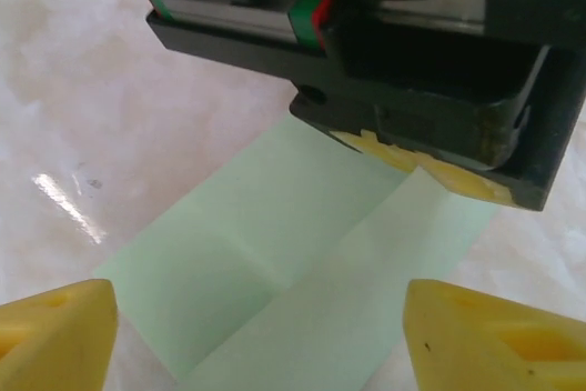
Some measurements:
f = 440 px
Input: Sideways distance, fingertips to the pale mint-green paper sheet at (248, 233)?
Output: left: 0.5 centimetres
Input: Along the approach vector, what's the offset from the TCP to the pale mint-green paper sheet at (248, 233)?
[A] 5.0 centimetres [B] 7.2 centimetres
Output: B
